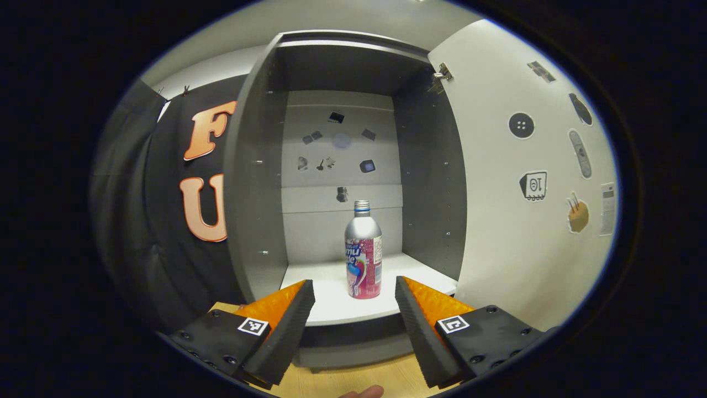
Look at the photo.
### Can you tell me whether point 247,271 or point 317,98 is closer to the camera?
point 247,271

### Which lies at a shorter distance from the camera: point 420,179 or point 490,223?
point 490,223

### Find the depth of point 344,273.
407 mm

